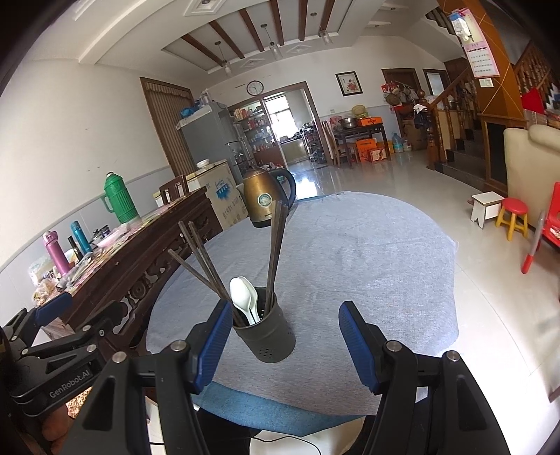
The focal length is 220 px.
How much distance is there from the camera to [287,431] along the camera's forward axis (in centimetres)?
20.7

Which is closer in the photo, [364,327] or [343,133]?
[364,327]

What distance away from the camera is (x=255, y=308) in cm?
31.4

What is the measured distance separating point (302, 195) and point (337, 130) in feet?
6.02

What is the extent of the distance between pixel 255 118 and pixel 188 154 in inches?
86.76

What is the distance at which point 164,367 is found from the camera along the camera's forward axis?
66 mm

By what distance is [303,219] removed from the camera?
0.76 metres

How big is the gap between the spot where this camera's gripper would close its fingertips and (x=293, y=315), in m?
0.28

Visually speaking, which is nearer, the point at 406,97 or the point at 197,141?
the point at 197,141

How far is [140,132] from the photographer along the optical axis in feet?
6.11

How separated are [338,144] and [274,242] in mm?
4622

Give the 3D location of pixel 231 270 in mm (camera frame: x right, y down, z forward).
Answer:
(-153, 70, 613)

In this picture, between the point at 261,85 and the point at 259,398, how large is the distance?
16.934 feet

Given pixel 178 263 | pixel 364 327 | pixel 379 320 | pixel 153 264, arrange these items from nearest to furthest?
pixel 364 327, pixel 379 320, pixel 153 264, pixel 178 263

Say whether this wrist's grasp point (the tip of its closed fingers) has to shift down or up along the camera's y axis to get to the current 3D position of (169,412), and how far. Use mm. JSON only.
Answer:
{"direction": "down", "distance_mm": 18}

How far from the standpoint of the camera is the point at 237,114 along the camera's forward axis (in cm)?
417.3

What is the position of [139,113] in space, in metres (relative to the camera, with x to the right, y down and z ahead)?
(-1.779, -1.651, 1.826)

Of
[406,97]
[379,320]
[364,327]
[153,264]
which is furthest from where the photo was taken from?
[406,97]

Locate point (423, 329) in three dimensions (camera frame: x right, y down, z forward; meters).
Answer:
(0.211, 0.126, 0.259)

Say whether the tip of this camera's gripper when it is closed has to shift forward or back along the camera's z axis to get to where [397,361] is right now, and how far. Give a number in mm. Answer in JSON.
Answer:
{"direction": "back", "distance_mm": 59}

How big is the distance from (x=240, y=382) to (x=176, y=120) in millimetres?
3606

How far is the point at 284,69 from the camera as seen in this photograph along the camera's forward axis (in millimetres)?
3511

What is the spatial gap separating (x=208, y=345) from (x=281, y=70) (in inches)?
204.76

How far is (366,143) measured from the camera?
3716 millimetres

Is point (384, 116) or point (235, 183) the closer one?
point (235, 183)

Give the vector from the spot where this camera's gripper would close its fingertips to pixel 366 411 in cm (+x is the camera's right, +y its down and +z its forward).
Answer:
(10.2, 16.7, 6.5)

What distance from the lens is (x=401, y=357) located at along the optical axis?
0.235ft
